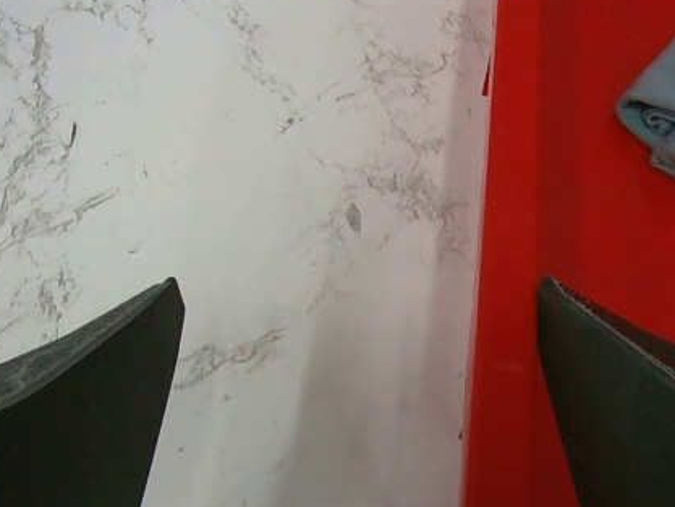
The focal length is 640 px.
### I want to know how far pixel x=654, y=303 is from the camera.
22.8 cm, roughly.

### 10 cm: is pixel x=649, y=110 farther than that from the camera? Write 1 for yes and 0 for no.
1

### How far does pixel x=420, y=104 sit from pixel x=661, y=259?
That's roughly 11.8 cm.

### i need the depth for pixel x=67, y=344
It's about 10.9 cm away.

